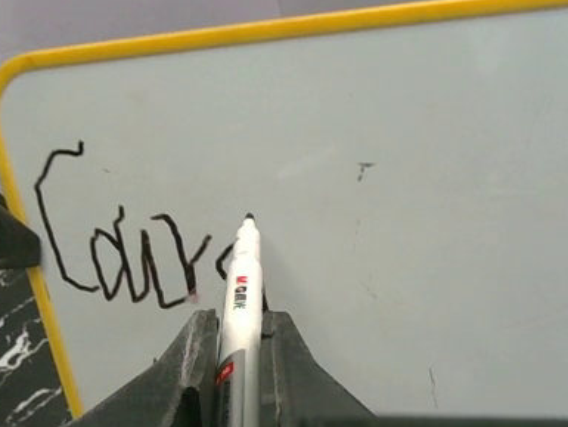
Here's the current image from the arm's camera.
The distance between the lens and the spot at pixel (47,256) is 10.0 inches.
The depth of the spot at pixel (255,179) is 9.0 inches.
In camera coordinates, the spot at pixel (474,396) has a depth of 9.5 inches.
